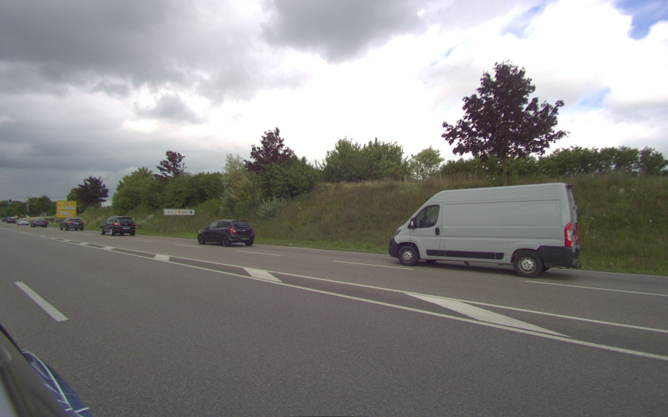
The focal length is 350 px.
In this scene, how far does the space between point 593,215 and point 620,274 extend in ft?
10.6

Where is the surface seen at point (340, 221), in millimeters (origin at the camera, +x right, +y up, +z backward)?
(803, -946, -23296)

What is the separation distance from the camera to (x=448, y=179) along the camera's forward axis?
26774 millimetres

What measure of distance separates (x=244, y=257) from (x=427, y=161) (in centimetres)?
2336

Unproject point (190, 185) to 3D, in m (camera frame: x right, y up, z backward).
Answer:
(-16.01, 2.51, -40.16)

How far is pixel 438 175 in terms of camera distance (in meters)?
28.3

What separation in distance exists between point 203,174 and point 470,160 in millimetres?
30727

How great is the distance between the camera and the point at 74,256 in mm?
12998

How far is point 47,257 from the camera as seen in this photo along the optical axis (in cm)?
1256

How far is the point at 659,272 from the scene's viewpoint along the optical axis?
10168 millimetres

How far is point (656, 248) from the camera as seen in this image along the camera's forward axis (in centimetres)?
1276

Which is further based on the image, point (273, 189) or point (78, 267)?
point (273, 189)

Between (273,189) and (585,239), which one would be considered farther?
(273,189)

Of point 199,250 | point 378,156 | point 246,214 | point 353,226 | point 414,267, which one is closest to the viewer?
point 414,267

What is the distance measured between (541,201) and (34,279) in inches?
493

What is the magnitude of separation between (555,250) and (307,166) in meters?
24.4

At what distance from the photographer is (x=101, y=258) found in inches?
486

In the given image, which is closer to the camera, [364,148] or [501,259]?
[501,259]

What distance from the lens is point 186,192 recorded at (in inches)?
1574

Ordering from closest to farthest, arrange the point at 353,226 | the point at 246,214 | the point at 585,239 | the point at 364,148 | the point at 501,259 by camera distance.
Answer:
the point at 585,239, the point at 501,259, the point at 353,226, the point at 246,214, the point at 364,148

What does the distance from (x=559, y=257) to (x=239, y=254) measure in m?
11.4

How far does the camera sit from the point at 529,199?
30.1ft

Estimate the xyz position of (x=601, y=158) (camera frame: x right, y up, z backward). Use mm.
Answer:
(15825, 2763, -20183)
